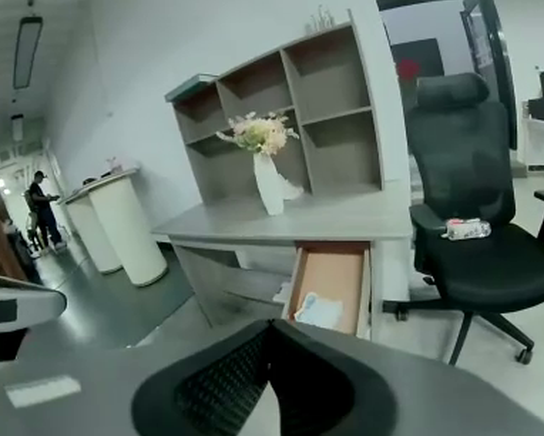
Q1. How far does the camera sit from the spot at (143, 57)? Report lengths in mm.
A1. 1171

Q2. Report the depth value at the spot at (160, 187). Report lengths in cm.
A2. 160.1

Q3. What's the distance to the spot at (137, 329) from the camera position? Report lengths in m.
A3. 1.013

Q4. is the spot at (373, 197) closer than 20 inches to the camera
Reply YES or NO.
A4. NO

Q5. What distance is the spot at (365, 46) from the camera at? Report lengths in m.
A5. 0.648

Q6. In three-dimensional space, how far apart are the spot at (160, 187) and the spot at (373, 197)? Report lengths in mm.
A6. 1543

